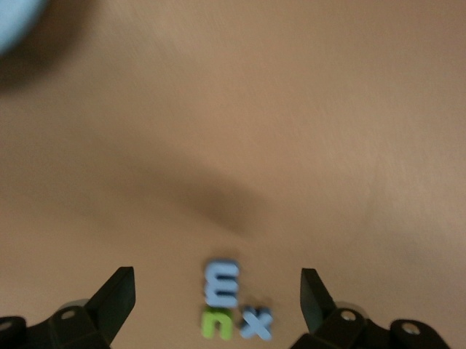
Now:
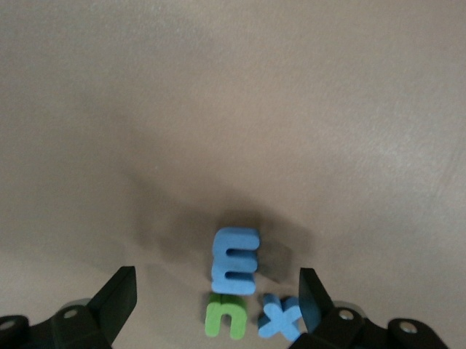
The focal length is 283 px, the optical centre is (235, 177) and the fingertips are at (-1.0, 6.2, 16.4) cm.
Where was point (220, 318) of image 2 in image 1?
[213, 324]
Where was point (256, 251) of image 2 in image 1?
[237, 277]
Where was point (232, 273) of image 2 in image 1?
[220, 292]
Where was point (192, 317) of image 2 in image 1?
[191, 324]
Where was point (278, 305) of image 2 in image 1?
[254, 314]
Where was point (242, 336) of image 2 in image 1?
[230, 337]
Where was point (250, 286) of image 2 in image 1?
[234, 301]
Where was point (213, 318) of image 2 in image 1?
[208, 324]
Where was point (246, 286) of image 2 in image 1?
[231, 301]
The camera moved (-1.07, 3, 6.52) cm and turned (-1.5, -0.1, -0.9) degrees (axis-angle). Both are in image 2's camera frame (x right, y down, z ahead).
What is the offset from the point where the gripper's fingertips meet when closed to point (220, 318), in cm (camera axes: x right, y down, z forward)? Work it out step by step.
Match in image 1: (213, 324)
Lens distortion: small
Without the rotation = (213, 324) rotated by (1.5, 0.1, 0.9) degrees = (212, 314)
Shift in x = 212 - 220 = -8 px, too small to triangulate
Estimated depth ~ 15.7 cm
Right of the camera = (x - centre x) * depth / focal length = (220 - 235) * 15.7 / 283 = -0.8 cm
Down from the camera = (y - centre y) * depth / focal length = (318 - 177) * 15.7 / 283 = 7.8 cm
Offset = (right, down, depth) - fingertips = (-0.8, 7.8, 15.7) - (-1.0, 6.2, 16.4) = (0.2, 1.6, -0.7) cm
If I closed now, would that point be between the fingertips? maybe
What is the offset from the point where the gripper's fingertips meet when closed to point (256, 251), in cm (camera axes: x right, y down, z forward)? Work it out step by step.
Match in image 1: (237, 277)
Lens distortion: small
Without the rotation = (237, 277) rotated by (1.5, 0.1, 0.9) degrees = (236, 269)
Shift in x = 236 - 256 = -20 px
Pixels from centre = 236 - 235 = 1 px
Depth = (focal length * move right - pixels from centre * move ahead) / shift = (283 * (-1.07) - 1 * 6.52) / (-20) = (-302.81 - 6.52) / (-20) = -309.33 / (-20) = 15.5 cm
Right of the camera = (x - centre x) * depth / focal length = (256 - 235) * 15.5 / 283 = 1.2 cm
Down from the camera = (y - centre y) * depth / focal length = (251 - 177) * 15.5 / 283 = 4.1 cm
Offset = (right, down, depth) - fingertips = (1.2, 4.1, 15.5) - (-1.0, 6.2, 16.4) = (2.2, -2.1, -0.9) cm
If I closed now, would that point be between the fingertips? no
